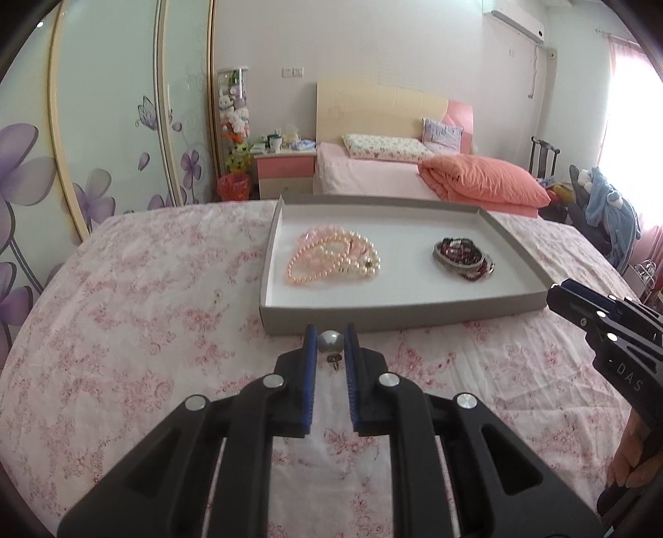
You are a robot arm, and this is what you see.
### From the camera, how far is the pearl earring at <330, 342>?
Approx. 121 mm

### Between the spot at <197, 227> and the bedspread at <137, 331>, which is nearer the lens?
The bedspread at <137, 331>

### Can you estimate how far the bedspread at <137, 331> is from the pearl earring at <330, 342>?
Approx. 200 mm

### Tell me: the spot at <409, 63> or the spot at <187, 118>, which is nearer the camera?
The spot at <187, 118>

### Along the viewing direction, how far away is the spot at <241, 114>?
Approx. 1631 mm

